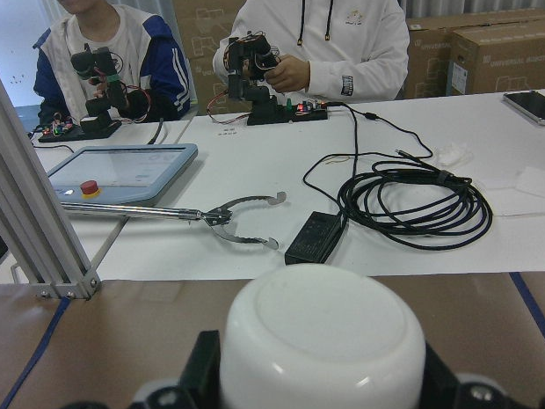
Seen from the camera, the spot at column 296, row 196 lies at a depth of 28.4 in.
For the spot at column 313, row 57 versus the spot at column 27, row 275, the deeper object is the spot at column 313, row 57.
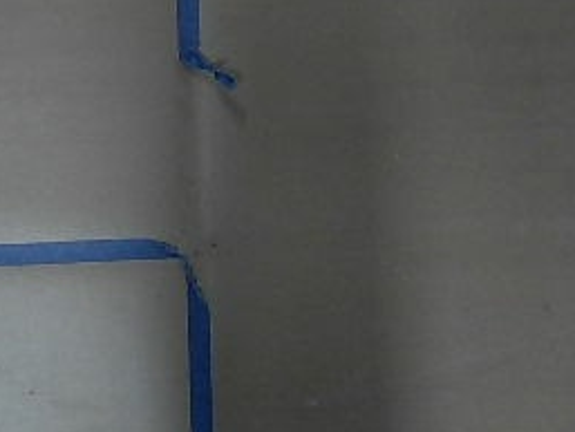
Seen from the camera, the spot at column 517, row 374 lies at a depth of 19.9 in.
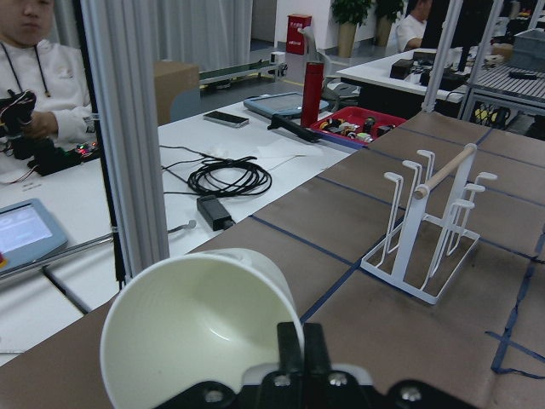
Seen from the camera, the spot at column 438, row 118 lies at a depth of 54.1 in.
